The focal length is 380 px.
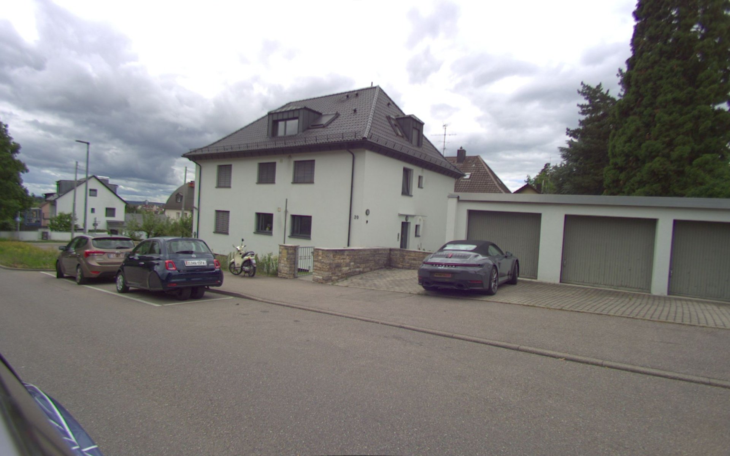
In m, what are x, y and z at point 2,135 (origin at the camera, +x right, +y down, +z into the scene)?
(-40.73, -10.11, 43.37)

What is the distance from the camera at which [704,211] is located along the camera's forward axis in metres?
10.3

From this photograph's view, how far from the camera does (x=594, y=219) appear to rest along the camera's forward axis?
11.8 meters

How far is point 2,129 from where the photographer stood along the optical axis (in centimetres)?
4388

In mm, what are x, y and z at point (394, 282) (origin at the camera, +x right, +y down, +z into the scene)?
(1094, 1710, 11927)

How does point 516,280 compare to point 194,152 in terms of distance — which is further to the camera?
point 194,152

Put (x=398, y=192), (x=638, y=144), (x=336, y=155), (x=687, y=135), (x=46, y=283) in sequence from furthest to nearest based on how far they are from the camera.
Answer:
1. (x=638, y=144)
2. (x=687, y=135)
3. (x=398, y=192)
4. (x=336, y=155)
5. (x=46, y=283)

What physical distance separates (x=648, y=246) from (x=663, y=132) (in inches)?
746

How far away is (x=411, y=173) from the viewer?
21.0 metres

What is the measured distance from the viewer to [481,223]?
43.6ft

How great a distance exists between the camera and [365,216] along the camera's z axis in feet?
57.1

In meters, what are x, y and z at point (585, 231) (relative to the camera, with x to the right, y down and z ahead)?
(7.05, 0.16, 11.84)

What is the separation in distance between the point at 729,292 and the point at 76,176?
5477 centimetres

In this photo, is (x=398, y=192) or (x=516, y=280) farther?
(x=398, y=192)

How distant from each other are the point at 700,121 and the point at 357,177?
22781 millimetres

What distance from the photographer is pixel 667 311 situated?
24.9 ft

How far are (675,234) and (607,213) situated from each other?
67.1 inches

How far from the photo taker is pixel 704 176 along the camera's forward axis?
22.5m

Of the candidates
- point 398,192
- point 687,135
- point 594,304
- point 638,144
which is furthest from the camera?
point 638,144

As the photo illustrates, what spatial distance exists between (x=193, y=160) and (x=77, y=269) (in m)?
13.9

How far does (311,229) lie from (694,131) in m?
26.3

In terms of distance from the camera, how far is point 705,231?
10.5 meters

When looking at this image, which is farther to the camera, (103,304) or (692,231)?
(692,231)
